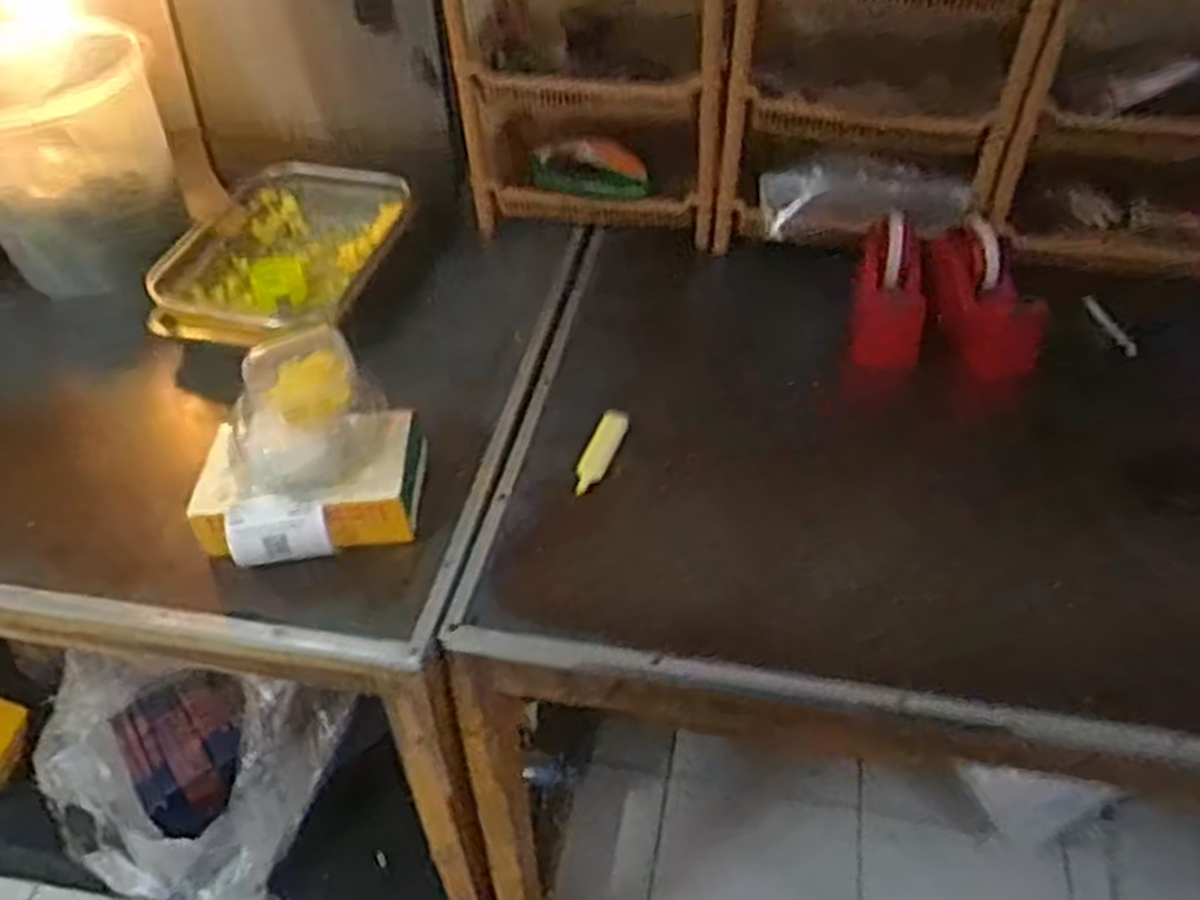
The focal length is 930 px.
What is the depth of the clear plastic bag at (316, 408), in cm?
72.6
